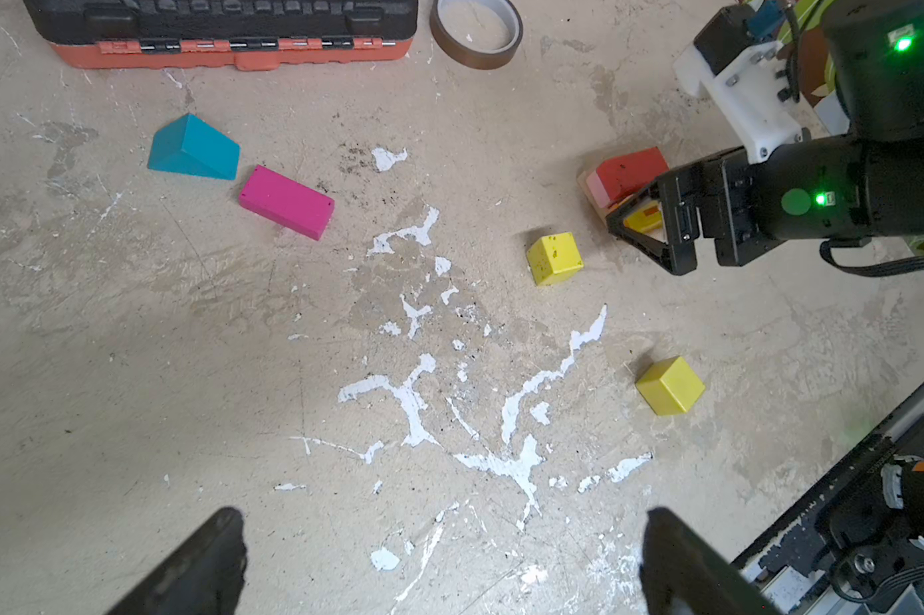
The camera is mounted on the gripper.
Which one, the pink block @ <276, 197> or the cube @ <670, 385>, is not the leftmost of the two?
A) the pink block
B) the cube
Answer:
B
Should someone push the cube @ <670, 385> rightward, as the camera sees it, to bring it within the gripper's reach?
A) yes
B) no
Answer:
B
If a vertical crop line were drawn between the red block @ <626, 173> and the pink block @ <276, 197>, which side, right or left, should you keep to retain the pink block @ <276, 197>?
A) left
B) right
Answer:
A
